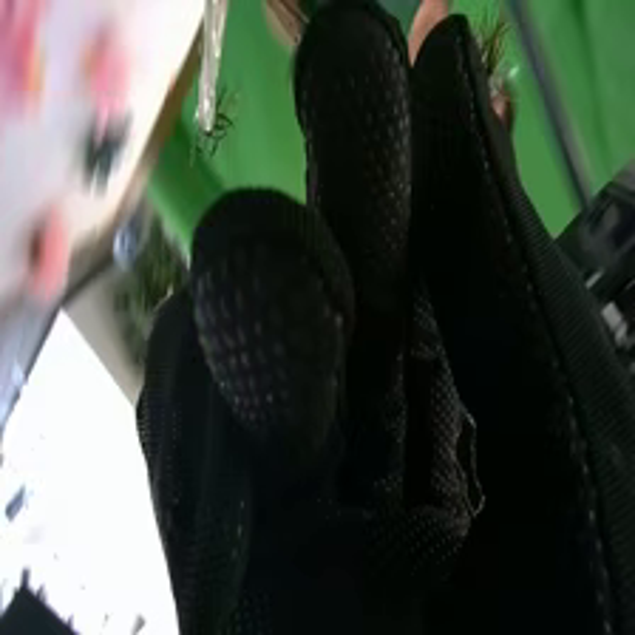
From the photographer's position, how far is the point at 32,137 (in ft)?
0.665

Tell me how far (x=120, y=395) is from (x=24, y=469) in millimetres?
973

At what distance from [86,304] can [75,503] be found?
3.383 feet

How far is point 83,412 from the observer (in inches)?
103.28

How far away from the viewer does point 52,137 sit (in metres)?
0.217

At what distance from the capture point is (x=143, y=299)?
107.69 inches

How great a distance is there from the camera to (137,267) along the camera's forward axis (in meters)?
2.691

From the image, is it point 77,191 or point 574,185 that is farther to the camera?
point 574,185

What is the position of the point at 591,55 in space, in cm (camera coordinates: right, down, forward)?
(74.7, -40.5, 87.9)

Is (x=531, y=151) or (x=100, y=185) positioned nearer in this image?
(x=100, y=185)

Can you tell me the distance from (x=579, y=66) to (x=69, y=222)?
117.7 cm

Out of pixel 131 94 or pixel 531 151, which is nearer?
pixel 131 94

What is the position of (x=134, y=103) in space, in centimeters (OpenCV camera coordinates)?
(-17.0, -10.9, 29.0)

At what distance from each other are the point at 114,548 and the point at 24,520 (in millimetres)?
717

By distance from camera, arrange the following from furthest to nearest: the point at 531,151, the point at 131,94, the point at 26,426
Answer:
the point at 26,426 → the point at 531,151 → the point at 131,94

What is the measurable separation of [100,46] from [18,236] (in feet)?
0.373

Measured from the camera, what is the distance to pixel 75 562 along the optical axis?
288.4 centimetres

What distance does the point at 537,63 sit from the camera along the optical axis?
2.958ft

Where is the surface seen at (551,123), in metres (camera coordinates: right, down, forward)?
(0.675, -0.317, 0.930)

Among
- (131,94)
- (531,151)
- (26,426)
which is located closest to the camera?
(131,94)

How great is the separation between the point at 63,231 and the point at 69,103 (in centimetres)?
10.6

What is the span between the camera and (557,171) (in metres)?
0.956

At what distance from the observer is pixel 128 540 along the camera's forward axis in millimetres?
2852
